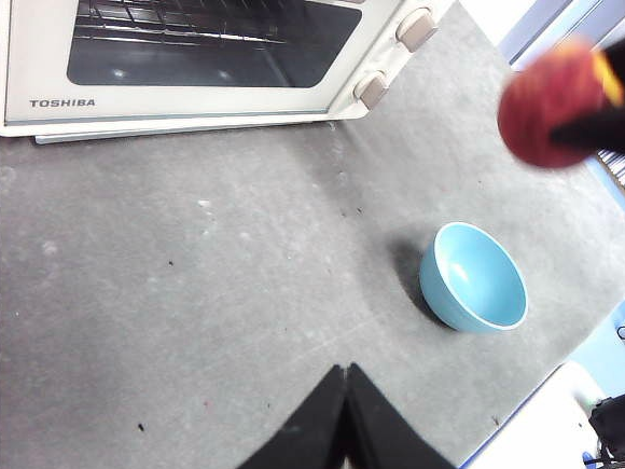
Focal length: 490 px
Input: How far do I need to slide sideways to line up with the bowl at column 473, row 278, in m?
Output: Right: 0.140 metres.
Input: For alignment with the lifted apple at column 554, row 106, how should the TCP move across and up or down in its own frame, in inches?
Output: Right: 4.3 inches, up: 2.2 inches.
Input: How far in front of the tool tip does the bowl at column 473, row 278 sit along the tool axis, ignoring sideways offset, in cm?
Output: 39.7 centimetres.
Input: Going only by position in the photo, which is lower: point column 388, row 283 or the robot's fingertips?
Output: The robot's fingertips.
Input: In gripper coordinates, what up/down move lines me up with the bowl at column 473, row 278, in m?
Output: Down: 0.140 metres.
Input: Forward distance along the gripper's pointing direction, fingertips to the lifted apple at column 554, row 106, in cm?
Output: 17.1 centimetres.
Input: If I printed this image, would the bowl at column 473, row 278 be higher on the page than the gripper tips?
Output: Yes.
